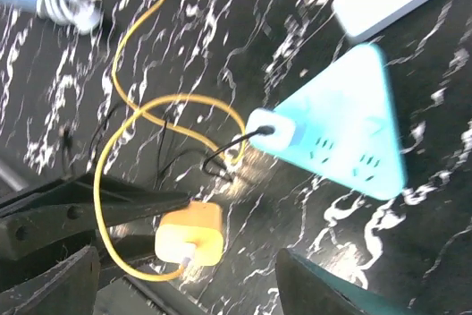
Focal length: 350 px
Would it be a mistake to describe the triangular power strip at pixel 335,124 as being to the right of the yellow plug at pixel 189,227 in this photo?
no

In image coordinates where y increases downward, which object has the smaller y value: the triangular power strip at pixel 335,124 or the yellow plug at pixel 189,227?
the triangular power strip

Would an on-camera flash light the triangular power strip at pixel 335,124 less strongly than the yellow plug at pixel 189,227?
yes

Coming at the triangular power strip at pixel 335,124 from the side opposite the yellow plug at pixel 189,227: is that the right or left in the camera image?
right

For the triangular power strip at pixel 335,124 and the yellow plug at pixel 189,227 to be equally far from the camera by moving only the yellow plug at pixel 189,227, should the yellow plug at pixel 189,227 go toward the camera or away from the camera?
away from the camera

